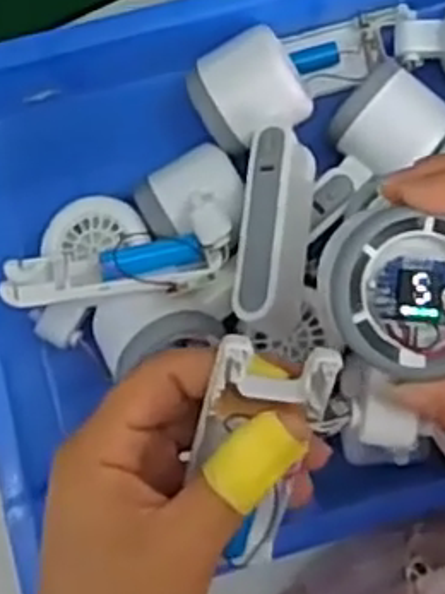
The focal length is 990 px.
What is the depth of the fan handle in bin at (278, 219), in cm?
50.0
